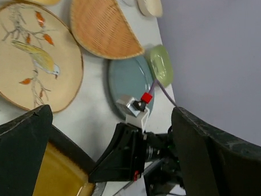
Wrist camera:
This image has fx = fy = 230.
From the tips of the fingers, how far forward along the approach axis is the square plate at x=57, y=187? About 23 mm
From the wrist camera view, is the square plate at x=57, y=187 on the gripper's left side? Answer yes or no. Yes
